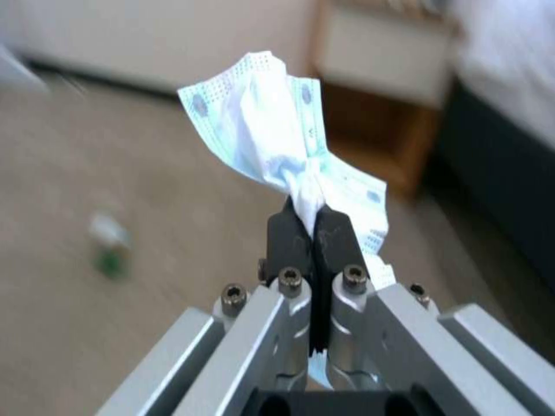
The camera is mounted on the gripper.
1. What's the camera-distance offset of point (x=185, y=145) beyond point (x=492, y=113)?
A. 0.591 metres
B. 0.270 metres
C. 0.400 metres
B
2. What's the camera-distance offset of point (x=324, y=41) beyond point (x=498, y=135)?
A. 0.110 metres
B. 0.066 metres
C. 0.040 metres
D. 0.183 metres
A
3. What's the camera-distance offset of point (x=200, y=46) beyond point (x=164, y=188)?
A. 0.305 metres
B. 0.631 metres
A
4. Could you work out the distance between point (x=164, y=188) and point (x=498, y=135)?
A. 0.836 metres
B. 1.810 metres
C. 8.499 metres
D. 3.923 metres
A
